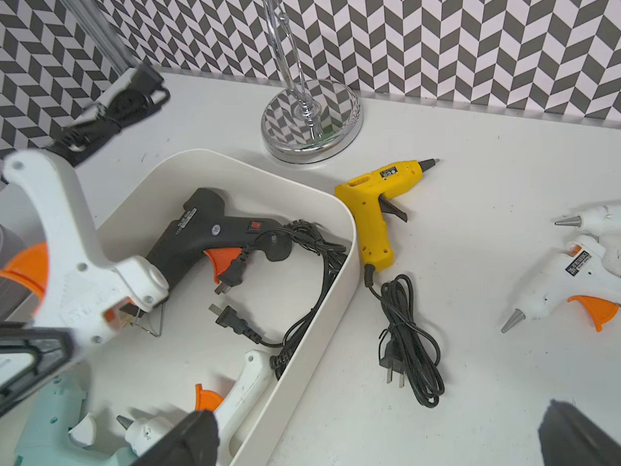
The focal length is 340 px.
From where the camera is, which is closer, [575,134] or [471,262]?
[471,262]

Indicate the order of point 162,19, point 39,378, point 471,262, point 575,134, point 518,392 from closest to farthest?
point 39,378
point 518,392
point 471,262
point 575,134
point 162,19

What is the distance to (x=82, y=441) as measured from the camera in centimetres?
32.5

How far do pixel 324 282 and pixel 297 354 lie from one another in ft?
0.292

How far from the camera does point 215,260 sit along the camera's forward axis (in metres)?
0.381

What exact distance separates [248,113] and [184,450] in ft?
1.707

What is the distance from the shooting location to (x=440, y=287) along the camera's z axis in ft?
1.089

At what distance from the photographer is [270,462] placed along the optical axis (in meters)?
0.293

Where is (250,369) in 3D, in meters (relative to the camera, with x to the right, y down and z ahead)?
(-0.050, 0.112, 0.307)

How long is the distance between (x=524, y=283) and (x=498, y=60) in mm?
266

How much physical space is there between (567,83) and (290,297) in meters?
0.412

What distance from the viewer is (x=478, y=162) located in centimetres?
40.1

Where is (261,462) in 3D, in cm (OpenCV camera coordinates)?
(-3.7, 17.0, 27.8)

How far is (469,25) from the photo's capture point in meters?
0.384

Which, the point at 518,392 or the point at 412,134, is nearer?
the point at 518,392

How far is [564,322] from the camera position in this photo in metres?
0.287

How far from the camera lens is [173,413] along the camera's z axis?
326 millimetres

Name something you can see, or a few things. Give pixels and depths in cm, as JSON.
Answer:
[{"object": "desk", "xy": [502, 407], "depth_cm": 26.8}, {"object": "storage box", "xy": [185, 355], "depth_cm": 35.2}]
